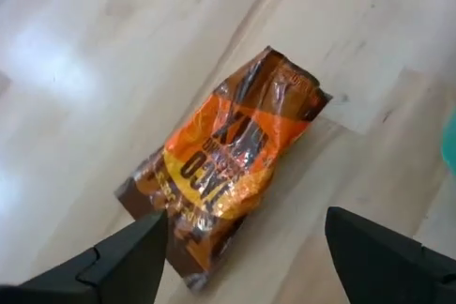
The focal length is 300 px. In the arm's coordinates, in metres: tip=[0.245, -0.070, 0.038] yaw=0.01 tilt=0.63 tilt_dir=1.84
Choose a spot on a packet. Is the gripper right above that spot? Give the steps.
Packet: pixel (227, 164)
Spot straight below the gripper: (260, 229)
Gap right in the picture ≈ -0.015 m
Gap up in the picture ≈ 0.034 m
Picture right, in the arm's axes = (cos(yaw), sin(yaw)) = (cos(0.01), sin(0.01)) = (1.000, 0.010)
Picture up, in the arm's axes = (-sin(yaw), cos(yaw)) = (-0.010, 1.000)
Move = gap right * picture right + gap up * picture up = -0.015 * (1.000, 0.010) + 0.034 * (-0.010, 1.000) = (-0.015, 0.034) m
New position = tip + move = (0.245, -0.070) + (-0.015, 0.034) = (0.230, -0.036) m
Length of the move = sqrt((-0.015)^2 + 0.034^2) = 0.037 m
Lined up (within 0.02 m)? 0.037 >= 0.02, so no
